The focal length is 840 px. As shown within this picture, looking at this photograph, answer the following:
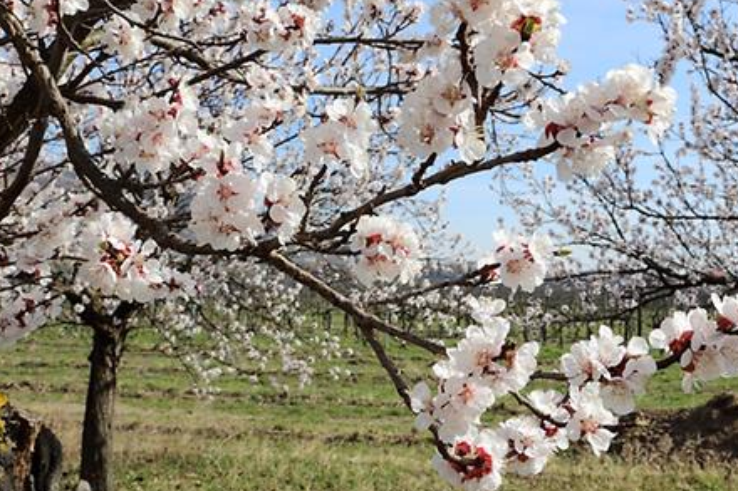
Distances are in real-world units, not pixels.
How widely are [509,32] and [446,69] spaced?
8.6 inches

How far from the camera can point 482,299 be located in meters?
2.52

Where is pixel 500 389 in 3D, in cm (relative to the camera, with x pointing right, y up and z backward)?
(35, -38, -223)

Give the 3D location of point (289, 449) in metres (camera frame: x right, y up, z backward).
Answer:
(-1.56, -4.03, -16.85)

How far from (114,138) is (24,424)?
144 inches

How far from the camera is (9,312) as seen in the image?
4.26m

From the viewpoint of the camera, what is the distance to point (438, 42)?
2.52 m

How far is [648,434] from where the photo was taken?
1723 cm

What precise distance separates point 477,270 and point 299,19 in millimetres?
2179

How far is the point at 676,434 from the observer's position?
685 inches

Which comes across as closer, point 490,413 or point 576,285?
point 576,285

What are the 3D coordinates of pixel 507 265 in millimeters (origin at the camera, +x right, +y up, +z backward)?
(416, -60, -2517)

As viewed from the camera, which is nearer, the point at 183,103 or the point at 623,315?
the point at 183,103

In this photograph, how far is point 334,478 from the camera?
44.0 ft

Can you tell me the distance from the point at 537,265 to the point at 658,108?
596 millimetres

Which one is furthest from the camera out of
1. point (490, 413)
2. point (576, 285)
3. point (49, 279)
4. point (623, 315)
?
point (490, 413)

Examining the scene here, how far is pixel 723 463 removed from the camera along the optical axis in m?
14.4

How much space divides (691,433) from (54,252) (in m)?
15.6

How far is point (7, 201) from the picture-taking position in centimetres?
302

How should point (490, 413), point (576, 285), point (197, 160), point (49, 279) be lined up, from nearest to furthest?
point (197, 160) → point (49, 279) → point (576, 285) → point (490, 413)

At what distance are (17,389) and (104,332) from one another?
18.0 m

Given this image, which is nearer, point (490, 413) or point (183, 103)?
point (183, 103)

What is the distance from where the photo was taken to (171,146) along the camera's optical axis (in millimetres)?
2987
